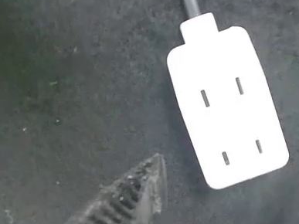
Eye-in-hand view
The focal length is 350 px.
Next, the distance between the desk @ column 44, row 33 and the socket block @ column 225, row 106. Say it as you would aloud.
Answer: Seven centimetres
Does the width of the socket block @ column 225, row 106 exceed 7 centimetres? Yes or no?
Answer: No
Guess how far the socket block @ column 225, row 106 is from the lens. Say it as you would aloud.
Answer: Twelve centimetres
